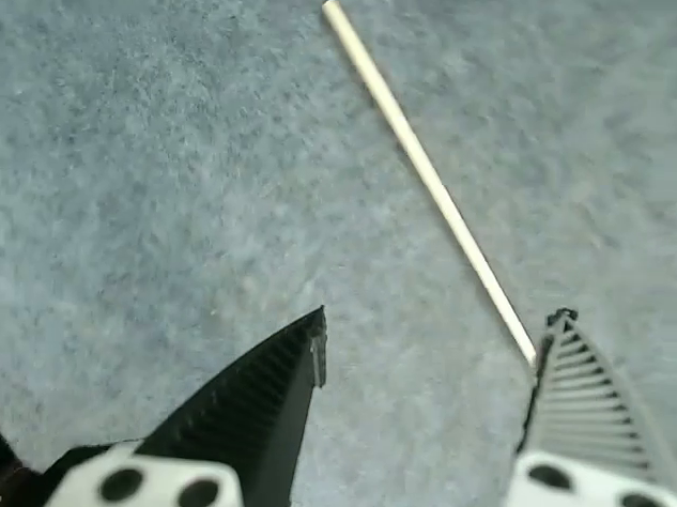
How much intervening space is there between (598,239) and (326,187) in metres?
0.123

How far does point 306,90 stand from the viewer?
0.629 ft

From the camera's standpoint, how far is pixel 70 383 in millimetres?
250

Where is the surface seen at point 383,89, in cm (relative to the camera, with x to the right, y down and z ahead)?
(1.8, -6.5, 19.3)

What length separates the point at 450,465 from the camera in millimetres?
274

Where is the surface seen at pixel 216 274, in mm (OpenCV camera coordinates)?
(-56, 10, 223)

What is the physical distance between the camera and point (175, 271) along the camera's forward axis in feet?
0.731

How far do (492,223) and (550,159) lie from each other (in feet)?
0.113

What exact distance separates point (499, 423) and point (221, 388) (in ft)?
0.670

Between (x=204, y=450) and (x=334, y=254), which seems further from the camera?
(x=334, y=254)

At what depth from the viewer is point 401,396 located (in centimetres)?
25.2

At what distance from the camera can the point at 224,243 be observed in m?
0.217

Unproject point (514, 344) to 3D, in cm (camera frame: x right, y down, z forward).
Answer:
(8.6, 4.5, 24.1)

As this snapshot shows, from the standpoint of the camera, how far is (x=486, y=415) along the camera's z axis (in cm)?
25.9

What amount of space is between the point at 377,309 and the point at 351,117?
9.0 centimetres

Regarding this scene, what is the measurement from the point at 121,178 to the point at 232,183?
1.91 inches

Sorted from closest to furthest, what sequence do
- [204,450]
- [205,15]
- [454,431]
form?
[204,450] < [205,15] < [454,431]

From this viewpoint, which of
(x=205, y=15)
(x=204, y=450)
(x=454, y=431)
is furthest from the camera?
(x=454, y=431)

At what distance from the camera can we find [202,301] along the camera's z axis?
9.02 inches

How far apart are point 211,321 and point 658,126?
21.2 cm

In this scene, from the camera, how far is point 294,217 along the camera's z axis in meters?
0.211

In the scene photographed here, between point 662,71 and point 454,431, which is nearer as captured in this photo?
point 662,71

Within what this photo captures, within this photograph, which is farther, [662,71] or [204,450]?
[662,71]
